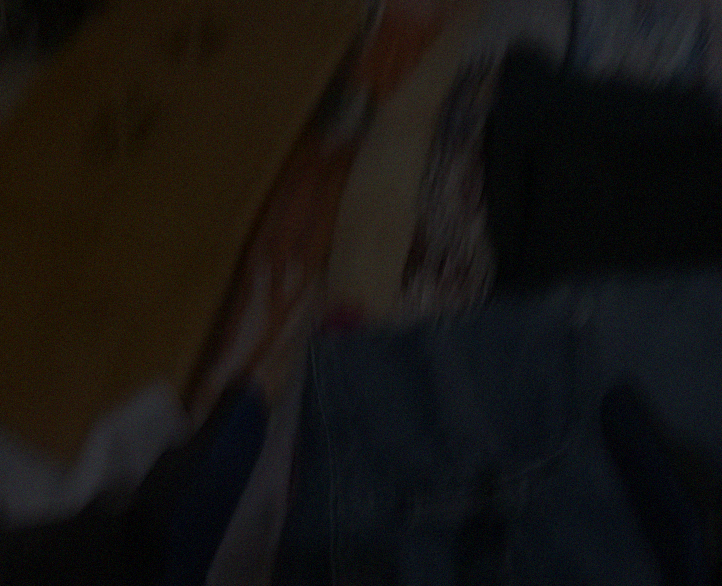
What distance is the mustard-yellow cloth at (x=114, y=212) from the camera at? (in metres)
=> around 0.363m
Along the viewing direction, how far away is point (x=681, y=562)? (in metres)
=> around 0.062m
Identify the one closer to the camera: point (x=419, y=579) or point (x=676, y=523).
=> point (x=676, y=523)
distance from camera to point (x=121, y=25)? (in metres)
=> around 0.506m
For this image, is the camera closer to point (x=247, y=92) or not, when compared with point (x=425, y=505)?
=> no
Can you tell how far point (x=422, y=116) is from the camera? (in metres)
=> around 0.392m
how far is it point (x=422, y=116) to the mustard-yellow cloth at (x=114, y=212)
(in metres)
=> around 0.248m
